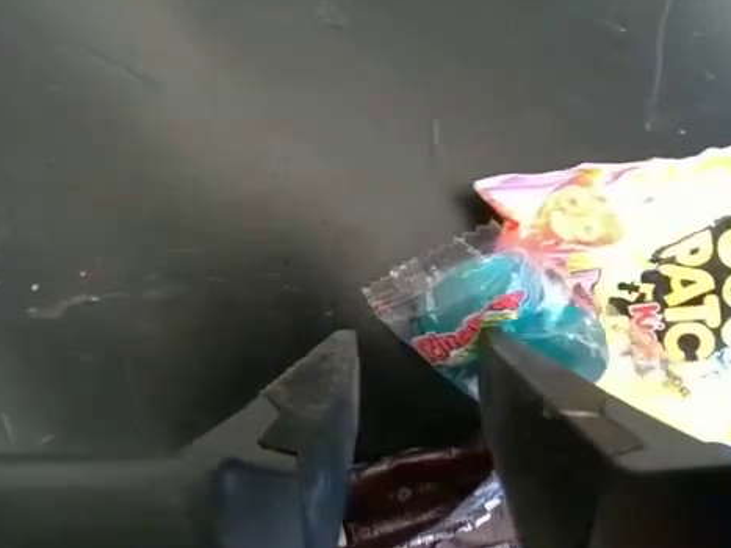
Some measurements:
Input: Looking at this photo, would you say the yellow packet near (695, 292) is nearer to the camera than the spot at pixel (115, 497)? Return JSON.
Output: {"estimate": false}
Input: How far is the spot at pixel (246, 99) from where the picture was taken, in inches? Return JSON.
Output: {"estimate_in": 4.1}
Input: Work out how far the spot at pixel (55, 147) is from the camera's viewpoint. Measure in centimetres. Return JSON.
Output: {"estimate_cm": 9.7}
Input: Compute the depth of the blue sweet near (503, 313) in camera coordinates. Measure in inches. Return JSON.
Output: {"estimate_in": 3.9}
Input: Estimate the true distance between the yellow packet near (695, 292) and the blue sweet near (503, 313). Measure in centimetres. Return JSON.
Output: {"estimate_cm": 4.2}
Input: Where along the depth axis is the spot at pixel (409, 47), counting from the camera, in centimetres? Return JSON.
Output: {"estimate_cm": 10.9}
